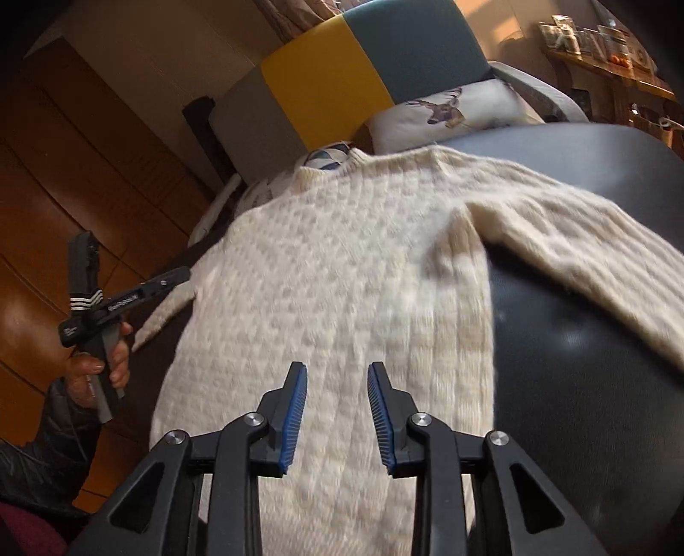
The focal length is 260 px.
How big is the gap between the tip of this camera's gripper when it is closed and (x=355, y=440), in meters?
0.074

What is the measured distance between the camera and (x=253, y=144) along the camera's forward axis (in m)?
0.941

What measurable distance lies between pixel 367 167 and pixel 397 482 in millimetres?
379

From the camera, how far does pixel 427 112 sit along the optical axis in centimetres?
54.1

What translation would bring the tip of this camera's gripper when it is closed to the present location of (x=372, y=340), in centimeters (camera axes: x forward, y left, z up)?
(7.4, -2.7, 0.3)

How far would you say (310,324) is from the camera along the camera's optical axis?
0.247 meters

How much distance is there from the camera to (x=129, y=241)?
3.376ft

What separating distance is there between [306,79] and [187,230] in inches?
43.11

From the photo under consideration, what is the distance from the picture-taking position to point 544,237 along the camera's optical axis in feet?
0.532

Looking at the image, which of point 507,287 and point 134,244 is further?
point 134,244

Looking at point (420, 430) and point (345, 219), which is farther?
point (345, 219)

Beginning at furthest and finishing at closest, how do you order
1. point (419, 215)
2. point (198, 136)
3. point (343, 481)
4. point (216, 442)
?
point (198, 136) > point (419, 215) > point (343, 481) > point (216, 442)

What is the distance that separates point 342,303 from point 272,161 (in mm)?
983

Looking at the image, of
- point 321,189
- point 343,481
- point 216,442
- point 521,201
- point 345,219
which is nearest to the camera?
point 216,442

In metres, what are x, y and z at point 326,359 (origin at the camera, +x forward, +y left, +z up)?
(0.215, 0.008, -0.052)

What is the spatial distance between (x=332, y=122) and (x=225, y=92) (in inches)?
26.53

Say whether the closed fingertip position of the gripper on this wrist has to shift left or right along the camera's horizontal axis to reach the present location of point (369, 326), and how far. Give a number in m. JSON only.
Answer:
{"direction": "right", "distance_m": 0.025}

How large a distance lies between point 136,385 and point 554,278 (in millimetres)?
742

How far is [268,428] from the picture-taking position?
0.253ft

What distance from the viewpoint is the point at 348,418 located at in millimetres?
178

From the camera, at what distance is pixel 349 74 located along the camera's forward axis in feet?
2.087

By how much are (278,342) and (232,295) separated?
0.143 meters

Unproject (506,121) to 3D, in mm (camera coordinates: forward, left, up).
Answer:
(428, -413, 427)

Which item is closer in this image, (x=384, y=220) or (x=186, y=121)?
(x=384, y=220)

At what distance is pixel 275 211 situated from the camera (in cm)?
42.9

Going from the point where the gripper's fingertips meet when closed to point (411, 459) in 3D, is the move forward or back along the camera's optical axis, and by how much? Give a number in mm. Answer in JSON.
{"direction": "back", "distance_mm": 63}

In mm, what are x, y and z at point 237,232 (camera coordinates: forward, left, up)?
(467, 190, 125)
